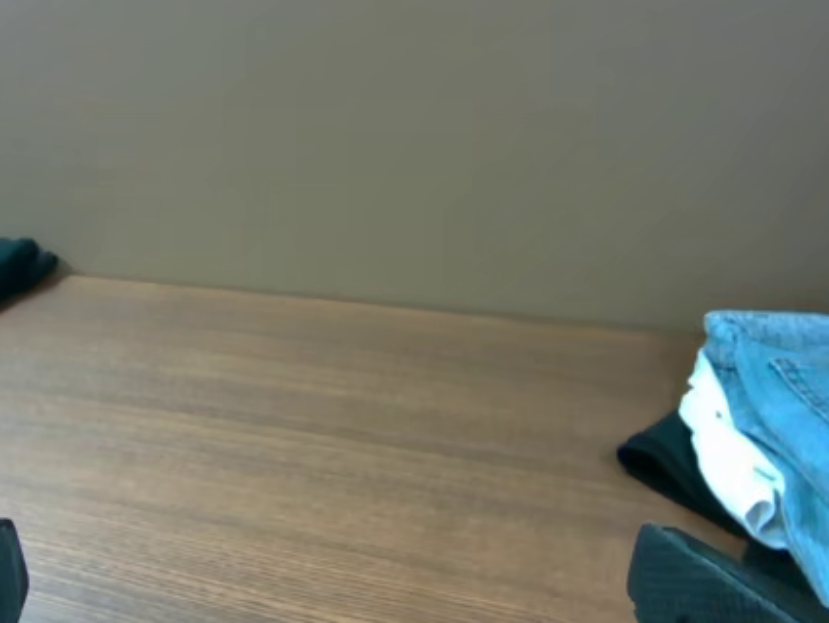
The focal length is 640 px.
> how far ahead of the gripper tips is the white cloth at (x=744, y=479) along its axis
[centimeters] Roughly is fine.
The approach-axis offset between the TCP and the white cloth at (x=744, y=479) is 22 centimeters.
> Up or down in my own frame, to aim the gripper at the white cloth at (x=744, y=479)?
For pointing at the white cloth at (x=744, y=479), the required vertical shift in the gripper frame is down.
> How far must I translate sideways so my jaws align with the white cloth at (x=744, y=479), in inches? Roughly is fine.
The off-center distance of the white cloth at (x=744, y=479) from the gripper centerline is 9 inches to the right.
